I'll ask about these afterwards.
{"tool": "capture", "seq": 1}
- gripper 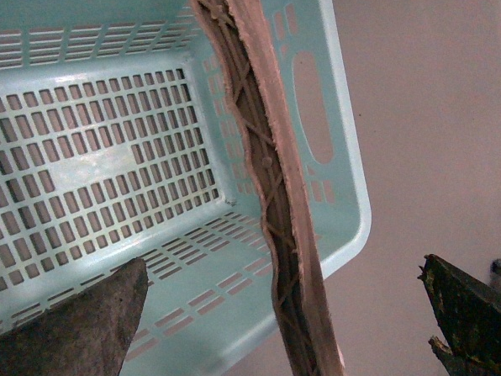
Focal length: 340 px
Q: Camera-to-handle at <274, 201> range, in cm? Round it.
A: 10cm
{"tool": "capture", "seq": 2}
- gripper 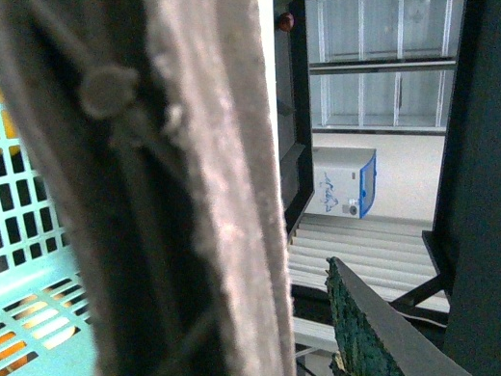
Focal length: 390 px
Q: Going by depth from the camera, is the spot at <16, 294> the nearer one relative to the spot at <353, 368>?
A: Nope
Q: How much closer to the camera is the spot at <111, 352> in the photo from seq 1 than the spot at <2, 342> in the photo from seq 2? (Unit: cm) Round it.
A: 19cm
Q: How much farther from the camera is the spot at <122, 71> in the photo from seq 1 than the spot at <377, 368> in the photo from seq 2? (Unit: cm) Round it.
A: 29cm
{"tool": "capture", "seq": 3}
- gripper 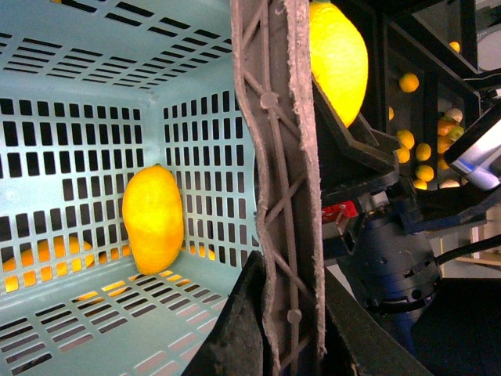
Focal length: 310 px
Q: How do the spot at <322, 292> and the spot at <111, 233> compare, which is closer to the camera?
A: The spot at <322, 292>
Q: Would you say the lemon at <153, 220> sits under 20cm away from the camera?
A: Nope
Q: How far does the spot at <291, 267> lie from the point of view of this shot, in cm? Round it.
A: 7cm
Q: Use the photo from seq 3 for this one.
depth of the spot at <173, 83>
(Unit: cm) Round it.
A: 31cm
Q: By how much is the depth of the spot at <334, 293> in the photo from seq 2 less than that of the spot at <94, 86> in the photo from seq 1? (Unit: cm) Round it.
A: 26cm
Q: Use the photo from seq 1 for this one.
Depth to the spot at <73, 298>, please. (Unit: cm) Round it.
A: 7cm
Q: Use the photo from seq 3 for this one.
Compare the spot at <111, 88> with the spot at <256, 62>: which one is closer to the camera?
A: The spot at <256, 62>
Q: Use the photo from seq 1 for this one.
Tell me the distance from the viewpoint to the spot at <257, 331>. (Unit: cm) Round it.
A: 24cm
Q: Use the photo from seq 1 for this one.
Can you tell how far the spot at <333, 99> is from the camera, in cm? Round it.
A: 31cm
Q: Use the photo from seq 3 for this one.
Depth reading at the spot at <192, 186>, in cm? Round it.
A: 33cm
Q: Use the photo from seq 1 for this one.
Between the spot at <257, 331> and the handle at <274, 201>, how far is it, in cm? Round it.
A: 17cm
